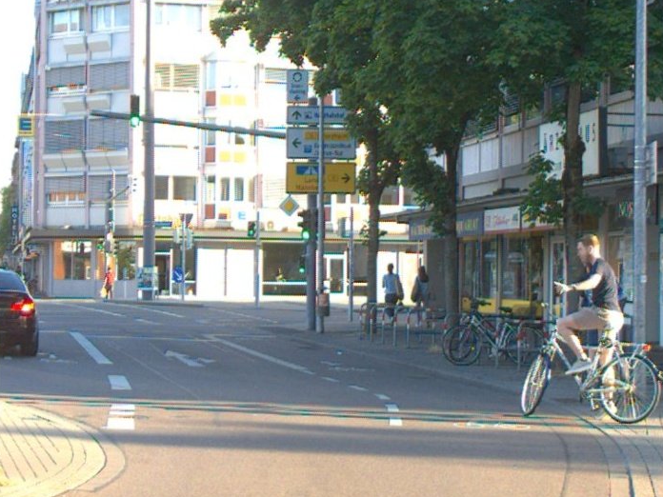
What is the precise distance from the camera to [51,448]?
11.9 meters

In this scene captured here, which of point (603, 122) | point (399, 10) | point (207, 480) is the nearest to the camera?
point (207, 480)

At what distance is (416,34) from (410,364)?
24.7 ft

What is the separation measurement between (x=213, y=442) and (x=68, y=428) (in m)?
1.55

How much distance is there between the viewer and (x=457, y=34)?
71.2 ft

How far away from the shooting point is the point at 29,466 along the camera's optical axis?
10.9m

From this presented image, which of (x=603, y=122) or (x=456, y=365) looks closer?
(x=456, y=365)

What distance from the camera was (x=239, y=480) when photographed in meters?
10.7

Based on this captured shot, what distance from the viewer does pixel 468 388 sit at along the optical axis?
22.1 meters

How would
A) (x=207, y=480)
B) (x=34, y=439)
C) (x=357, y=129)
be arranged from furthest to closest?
(x=357, y=129)
(x=34, y=439)
(x=207, y=480)

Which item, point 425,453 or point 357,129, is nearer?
point 425,453

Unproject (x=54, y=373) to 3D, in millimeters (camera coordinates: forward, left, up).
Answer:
(22445, 4070, -1754)

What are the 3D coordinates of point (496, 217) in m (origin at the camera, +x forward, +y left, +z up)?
(36.78, -3.91, 0.70)

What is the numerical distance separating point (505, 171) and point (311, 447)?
28.7m

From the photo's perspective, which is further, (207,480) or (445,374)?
(445,374)

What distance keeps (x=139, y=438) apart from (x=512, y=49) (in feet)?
33.0

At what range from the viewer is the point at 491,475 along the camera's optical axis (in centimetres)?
1147

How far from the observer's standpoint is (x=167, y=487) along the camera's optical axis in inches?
405

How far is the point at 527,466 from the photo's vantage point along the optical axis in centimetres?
1209

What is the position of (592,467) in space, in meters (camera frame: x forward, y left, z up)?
(12.14, -2.03, -1.63)

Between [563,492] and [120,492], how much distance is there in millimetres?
3083

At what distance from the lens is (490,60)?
2136 centimetres

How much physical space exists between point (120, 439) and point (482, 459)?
122 inches
